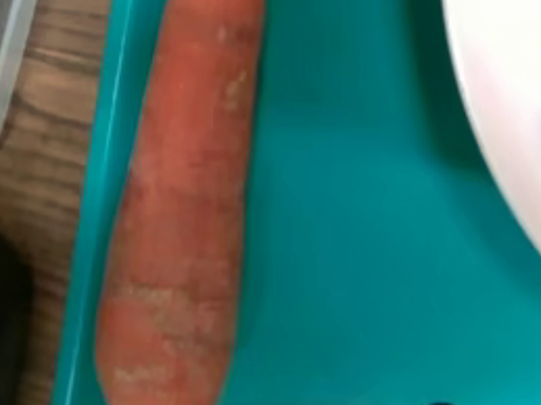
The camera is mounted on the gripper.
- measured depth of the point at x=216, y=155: 13.0 centimetres
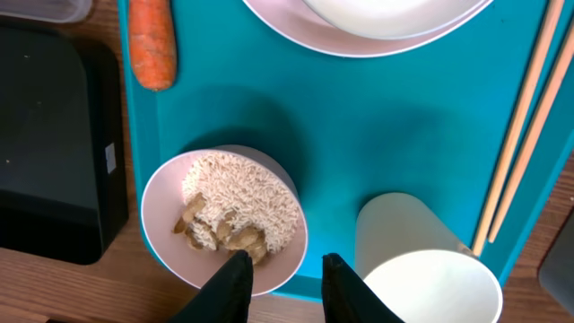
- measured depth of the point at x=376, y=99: 20.1 centimetres
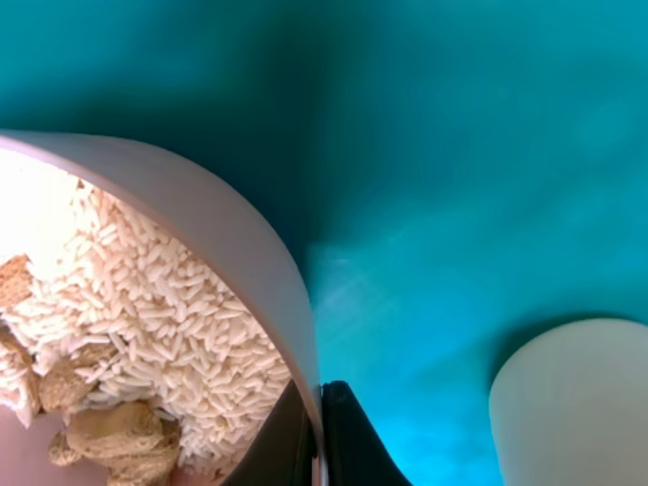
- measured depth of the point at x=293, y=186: 11.3 centimetres
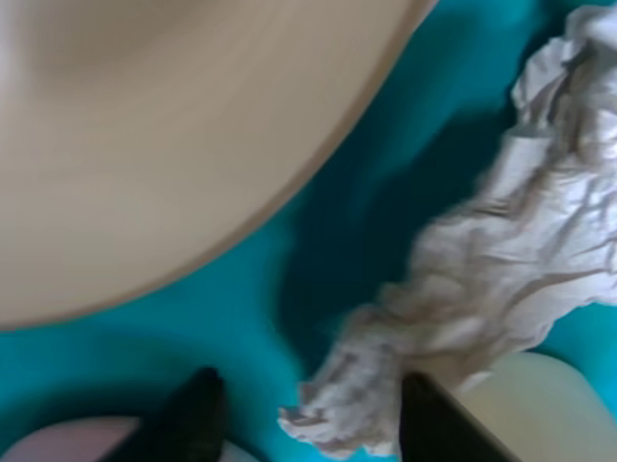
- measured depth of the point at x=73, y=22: 8.3 centimetres
